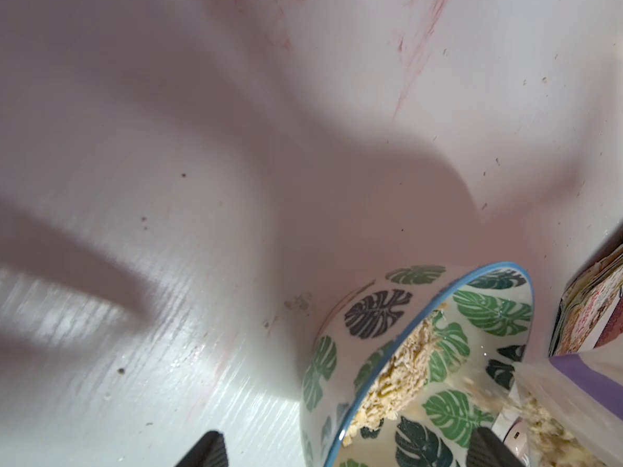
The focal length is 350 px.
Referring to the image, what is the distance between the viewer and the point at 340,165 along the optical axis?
130 millimetres

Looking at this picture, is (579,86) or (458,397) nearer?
(458,397)

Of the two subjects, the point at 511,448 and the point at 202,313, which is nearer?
the point at 202,313

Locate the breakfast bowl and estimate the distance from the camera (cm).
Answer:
[370, 314], 11.2 cm

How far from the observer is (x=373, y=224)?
0.15m

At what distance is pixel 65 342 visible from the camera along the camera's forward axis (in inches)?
3.92

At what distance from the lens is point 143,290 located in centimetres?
10.6

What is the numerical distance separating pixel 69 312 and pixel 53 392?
0.02m

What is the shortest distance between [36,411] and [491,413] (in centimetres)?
18.1

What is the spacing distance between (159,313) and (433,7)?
138 millimetres

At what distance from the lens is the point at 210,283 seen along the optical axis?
11.7 centimetres

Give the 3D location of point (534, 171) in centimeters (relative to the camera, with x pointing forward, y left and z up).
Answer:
(22.2, -14.9, 3.9)

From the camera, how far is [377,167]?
0.14m

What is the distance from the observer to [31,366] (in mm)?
97

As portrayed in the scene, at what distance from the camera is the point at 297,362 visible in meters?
0.15

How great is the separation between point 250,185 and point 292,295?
4.5 centimetres

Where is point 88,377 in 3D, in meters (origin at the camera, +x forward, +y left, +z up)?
(0.106, 0.062, -0.039)

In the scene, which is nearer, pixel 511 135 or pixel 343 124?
pixel 343 124
